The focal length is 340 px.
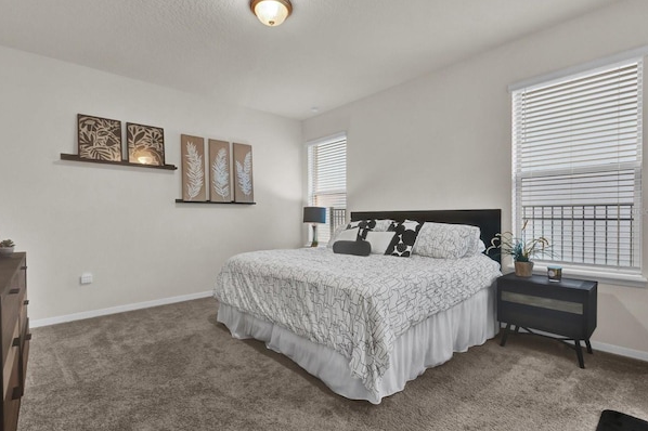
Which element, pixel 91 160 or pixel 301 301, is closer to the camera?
pixel 301 301

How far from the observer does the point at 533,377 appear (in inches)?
87.9

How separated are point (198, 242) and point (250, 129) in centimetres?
180

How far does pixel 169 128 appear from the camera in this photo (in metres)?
4.22

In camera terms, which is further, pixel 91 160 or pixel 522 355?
pixel 91 160

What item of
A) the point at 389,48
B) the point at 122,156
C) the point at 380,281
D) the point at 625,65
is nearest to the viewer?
the point at 380,281

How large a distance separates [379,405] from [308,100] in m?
3.85

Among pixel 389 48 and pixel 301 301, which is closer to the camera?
pixel 301 301

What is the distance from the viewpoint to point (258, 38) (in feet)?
9.95

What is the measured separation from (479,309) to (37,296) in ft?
13.7

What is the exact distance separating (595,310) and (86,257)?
4712 mm

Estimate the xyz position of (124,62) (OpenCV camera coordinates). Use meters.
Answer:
(-2.08, -1.60, 3.49)

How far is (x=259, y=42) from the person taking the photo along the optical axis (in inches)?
123

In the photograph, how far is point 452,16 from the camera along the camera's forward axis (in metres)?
2.71

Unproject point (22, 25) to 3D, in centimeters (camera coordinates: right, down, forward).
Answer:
(-254, -160, 282)

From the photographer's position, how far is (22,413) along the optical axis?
1.87 m

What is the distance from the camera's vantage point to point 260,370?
7.74 ft

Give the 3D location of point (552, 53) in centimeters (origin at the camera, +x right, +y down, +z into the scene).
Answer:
(196, -140, 289)

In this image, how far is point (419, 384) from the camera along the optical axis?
6.97ft

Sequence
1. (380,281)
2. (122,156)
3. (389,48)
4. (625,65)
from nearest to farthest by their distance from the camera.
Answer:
(380,281) < (625,65) < (389,48) < (122,156)

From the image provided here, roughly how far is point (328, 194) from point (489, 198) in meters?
2.48

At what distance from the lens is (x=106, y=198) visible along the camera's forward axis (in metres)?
3.78

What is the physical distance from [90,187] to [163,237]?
0.95 m
